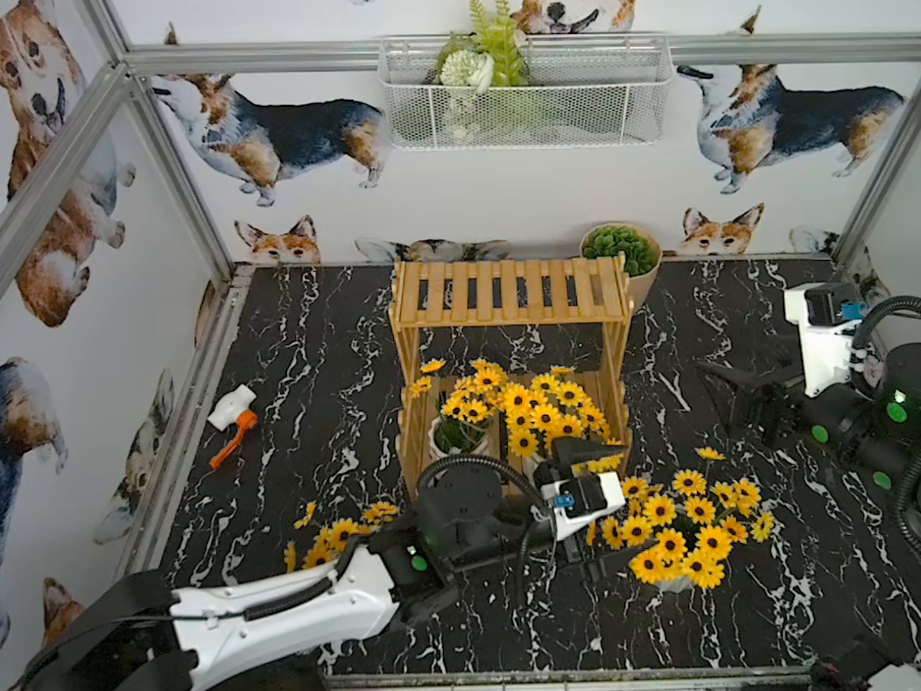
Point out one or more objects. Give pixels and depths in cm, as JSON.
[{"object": "white wire basket", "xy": [616, 95], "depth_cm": 87.0}, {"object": "beige pot green plant", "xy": [640, 250], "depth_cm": 111.0}, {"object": "white orange spray bottle", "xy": [235, 411], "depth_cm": 100.6}, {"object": "green fern plant", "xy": [488, 55], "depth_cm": 83.3}]
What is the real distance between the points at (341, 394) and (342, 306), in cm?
19.9
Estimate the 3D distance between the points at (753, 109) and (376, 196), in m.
0.65
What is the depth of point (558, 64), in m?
0.94
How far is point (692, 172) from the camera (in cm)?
112.5
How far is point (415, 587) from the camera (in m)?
0.58
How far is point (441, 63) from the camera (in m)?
0.88
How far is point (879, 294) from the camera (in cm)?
119.6
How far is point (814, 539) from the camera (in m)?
0.90
